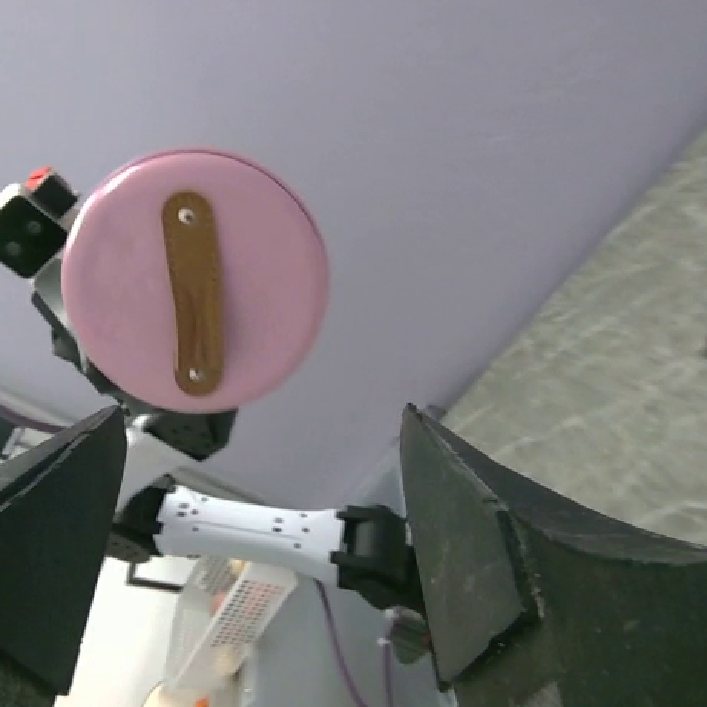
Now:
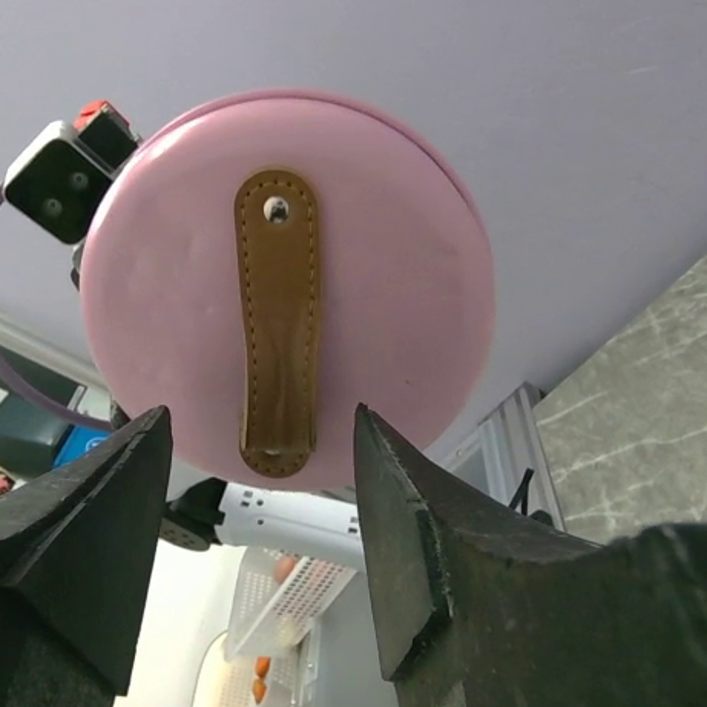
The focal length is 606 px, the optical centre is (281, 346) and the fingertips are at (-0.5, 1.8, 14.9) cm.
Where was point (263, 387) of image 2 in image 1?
[186, 330]
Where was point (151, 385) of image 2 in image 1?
[110, 342]
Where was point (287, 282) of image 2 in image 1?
[197, 261]
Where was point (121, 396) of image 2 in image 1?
[91, 353]
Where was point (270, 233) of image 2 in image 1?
[184, 230]
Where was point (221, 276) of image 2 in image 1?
[155, 261]
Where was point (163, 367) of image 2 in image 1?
[118, 328]
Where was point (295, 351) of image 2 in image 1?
[205, 307]
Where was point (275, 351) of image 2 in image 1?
[192, 306]
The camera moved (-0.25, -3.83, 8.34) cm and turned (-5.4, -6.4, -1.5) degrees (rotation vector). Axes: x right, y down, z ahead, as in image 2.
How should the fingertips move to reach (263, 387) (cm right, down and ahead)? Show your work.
Match in image 1: (186, 330)
Lens distortion: small
With the camera's turn undone = (186, 330) rotated by (5.4, 6.4, 1.5) degrees = (255, 271)
Parallax in y = 271 - 387 = -116 px
Pixels from centre = 271 - 346 = -75 px
Depth = (focal length * move down - pixels from centre * move ahead) / parallax = (606 * (-3.83) - (-75) * 8.34) / (-116) = (-2320.98 - (-625.5)) / (-116) = -1695.48 / (-116) = 14.6 cm
Right of the camera = (x - centre x) * depth / focal length = (263 - 281) * 14.6 / 606 = -0.4 cm
Down from the camera = (y - centre y) * depth / focal length = (387 - 346) * 14.6 / 606 = 1.0 cm
Offset = (right, down, depth) - fingertips = (-0.4, 1.0, 14.6) - (-0.5, 1.8, 14.9) = (0.1, -0.8, -0.3) cm
Between the fingers? yes
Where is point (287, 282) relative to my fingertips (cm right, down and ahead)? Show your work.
Match in image 1: (197, 261)
Lens distortion: small
With the camera's turn undone = (197, 261) rotated by (5.4, 6.4, 1.5) degrees = (267, 201)
Parallax in y = 201 - 282 = -81 px
Pixels from centre = 201 - 346 = -145 px
Depth = (focal length * move down - pixels from centre * move ahead) / parallax = (606 * (-3.83) - (-145) * 8.34) / (-81) = (-2320.98 - (-1209.3)) / (-81) = -1111.68 / (-81) = 13.7 cm
Right of the camera = (x - centre x) * depth / focal length = (287 - 281) * 13.7 / 606 = 0.1 cm
Down from the camera = (y - centre y) * depth / focal length = (282 - 346) * 13.7 / 606 = -1.4 cm
Offset = (right, down, depth) - fingertips = (0.1, -1.4, 13.7) - (-0.5, 1.8, 14.9) = (0.6, -3.2, -1.2) cm
Between the fingers? no
